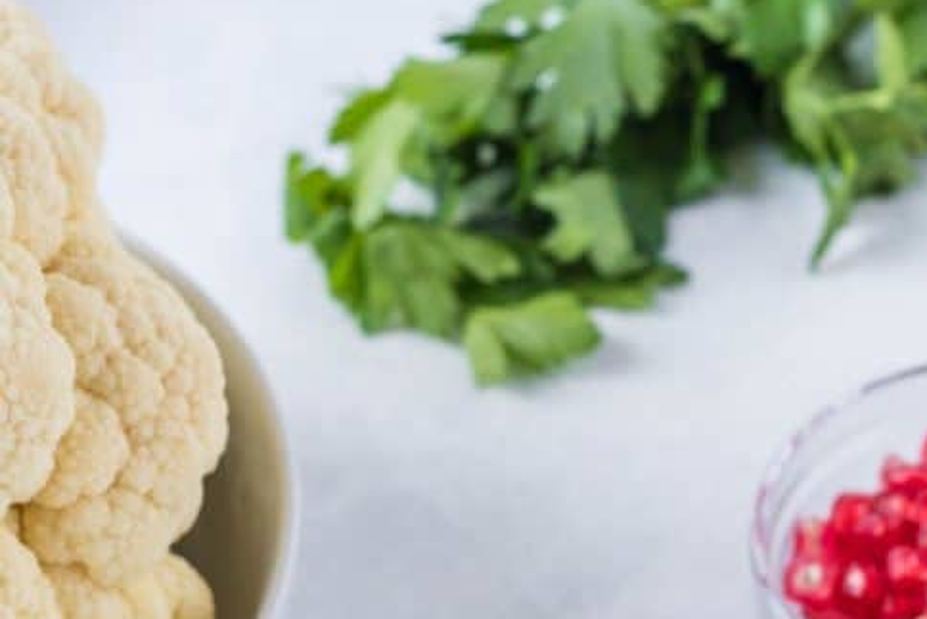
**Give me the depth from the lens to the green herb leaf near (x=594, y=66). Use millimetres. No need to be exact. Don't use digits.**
Seven hundred three millimetres

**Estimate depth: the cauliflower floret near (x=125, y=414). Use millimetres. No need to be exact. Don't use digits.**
Five hundred ninety-three millimetres

